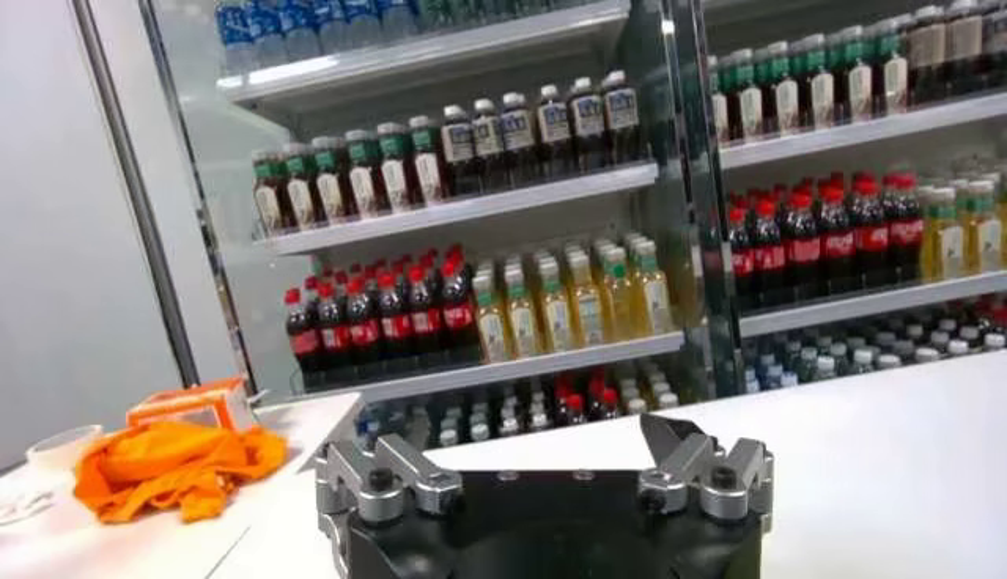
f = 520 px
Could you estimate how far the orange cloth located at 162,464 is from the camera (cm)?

64.8 cm

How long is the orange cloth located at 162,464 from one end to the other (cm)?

23.0 cm

